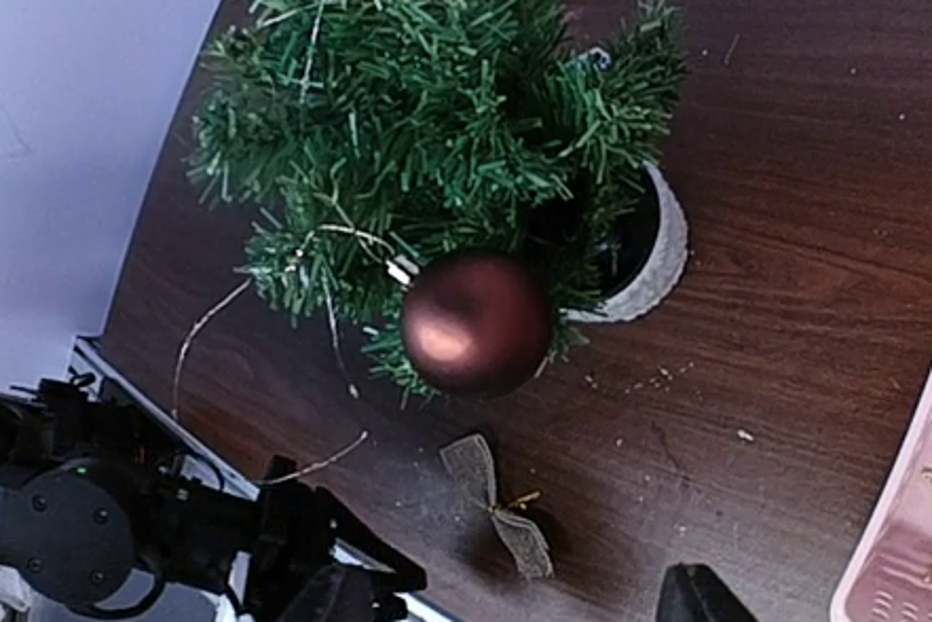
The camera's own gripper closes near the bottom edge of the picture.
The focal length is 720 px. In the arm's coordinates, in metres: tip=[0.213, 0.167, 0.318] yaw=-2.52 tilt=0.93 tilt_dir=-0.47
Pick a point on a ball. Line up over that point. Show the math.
Ball: at (476, 309)
Where the gripper would land: (822, 502)
Gap right in the image ≈ -0.060 m
Gap up in the image ≈ 0.070 m
Image right, in the arm's axes = (cos(yaw), sin(yaw)) = (cos(-2.52), sin(-2.52)) = (-0.813, -0.582)
Image up, in the arm's axes = (-sin(yaw), cos(yaw)) = (0.582, -0.813)
Move = gap right × image right + gap up × image up = -0.060 × (-0.813, -0.582) + 0.070 × (0.582, -0.813) = (0.090, -0.022) m
Goal = tip + move = (0.213, 0.167) + (0.090, -0.022) = (0.303, 0.145) m
Distance to move = √(0.090² + (-0.022)²) = 0.093 m
Already lined up (within 0.02 m)? 0.093 ≥ 0.02, so no
